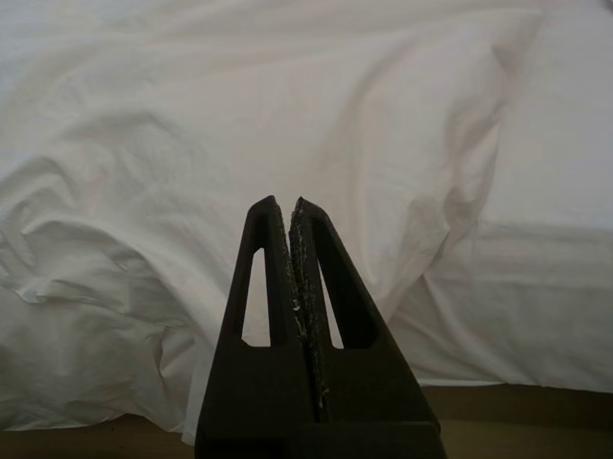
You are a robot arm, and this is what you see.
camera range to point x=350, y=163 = 34.9 cm.
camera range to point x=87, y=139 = 34.6 cm.
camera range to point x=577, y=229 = 40.3 cm.
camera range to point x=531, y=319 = 45.4 cm.
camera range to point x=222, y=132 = 34.0 cm.
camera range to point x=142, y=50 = 37.4 cm.
